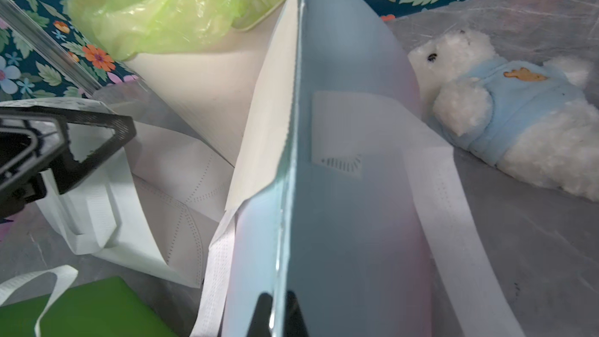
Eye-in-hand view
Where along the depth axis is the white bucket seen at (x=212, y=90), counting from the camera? Looks like 26.4 cm.
